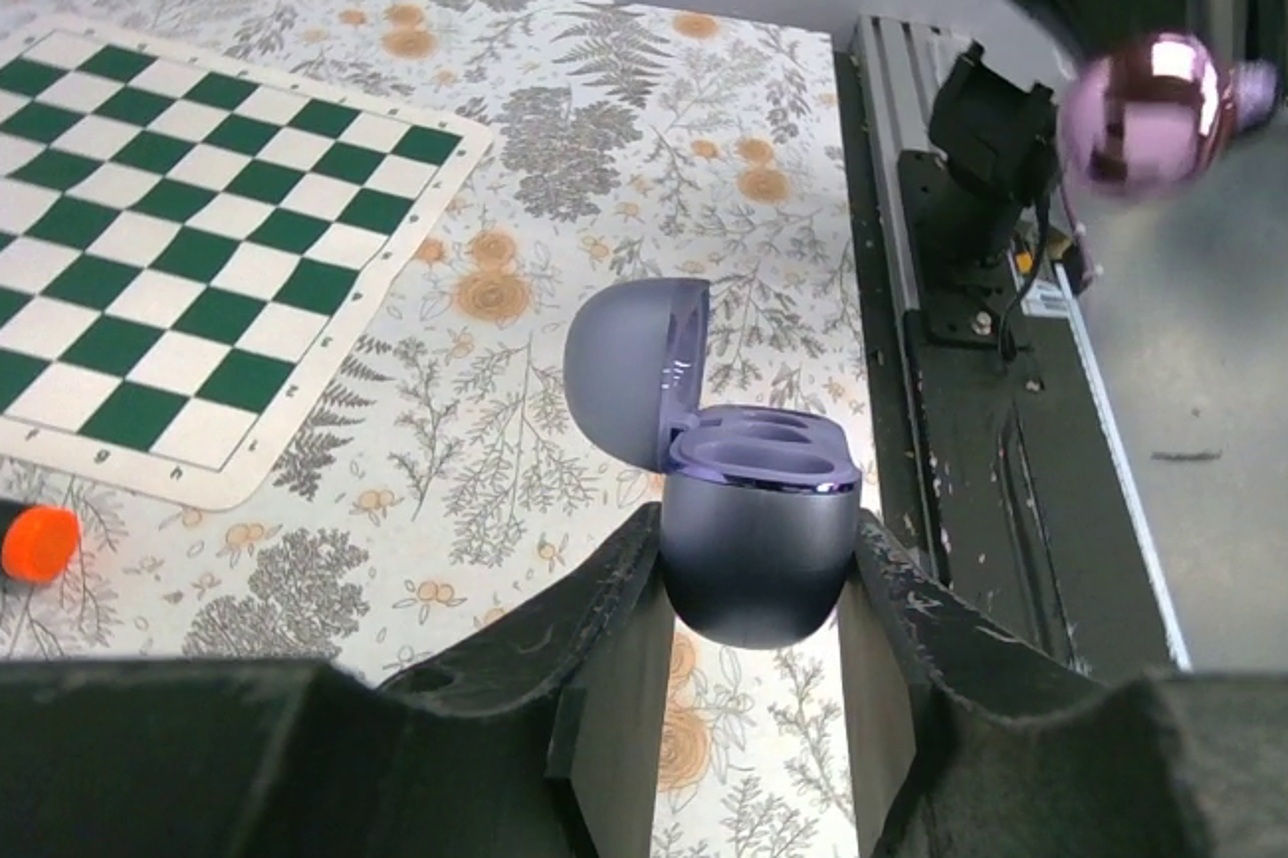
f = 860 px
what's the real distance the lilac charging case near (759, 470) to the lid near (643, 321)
It comes to 24 mm.
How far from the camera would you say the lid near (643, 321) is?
Depth: 110 mm.
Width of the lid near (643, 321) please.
That'd be about 18 mm.
